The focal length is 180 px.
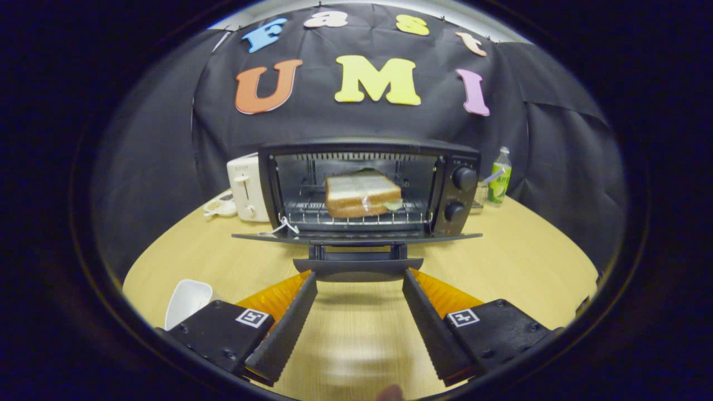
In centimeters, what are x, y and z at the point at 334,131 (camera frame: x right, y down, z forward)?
(-10.2, -33.0, 62.9)

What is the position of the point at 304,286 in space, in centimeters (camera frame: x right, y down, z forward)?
(-4.1, 6.5, 11.6)

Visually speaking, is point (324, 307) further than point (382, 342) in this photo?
Yes

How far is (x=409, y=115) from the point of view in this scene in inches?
24.63

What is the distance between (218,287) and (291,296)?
193 millimetres

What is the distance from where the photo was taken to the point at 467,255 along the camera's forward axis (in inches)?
10.95

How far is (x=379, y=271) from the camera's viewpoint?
147 mm

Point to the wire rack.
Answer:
(349, 222)

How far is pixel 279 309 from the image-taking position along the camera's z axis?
83mm

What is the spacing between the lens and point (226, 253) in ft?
0.84

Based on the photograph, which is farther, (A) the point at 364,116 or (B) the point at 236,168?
(A) the point at 364,116

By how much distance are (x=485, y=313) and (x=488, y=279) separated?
0.22m

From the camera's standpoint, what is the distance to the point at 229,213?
1.262 feet

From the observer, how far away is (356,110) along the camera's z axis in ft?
2.00

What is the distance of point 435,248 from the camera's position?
30.4cm

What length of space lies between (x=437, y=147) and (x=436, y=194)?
0.08 meters

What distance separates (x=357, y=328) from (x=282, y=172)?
10.25 inches

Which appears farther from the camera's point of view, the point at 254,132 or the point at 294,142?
the point at 254,132
